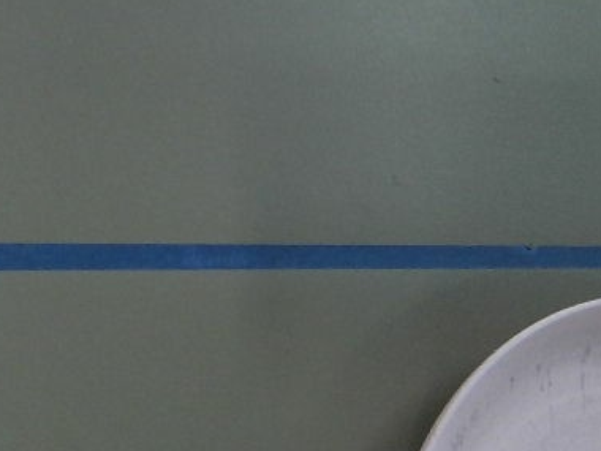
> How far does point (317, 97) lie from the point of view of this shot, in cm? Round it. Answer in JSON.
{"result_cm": 30}
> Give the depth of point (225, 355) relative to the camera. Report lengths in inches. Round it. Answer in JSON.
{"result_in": 11}
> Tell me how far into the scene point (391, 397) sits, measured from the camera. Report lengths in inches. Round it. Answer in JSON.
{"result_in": 11}
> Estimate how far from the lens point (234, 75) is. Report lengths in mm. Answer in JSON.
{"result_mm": 292}
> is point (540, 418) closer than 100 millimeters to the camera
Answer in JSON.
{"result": false}
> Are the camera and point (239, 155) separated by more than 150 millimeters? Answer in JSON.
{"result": true}
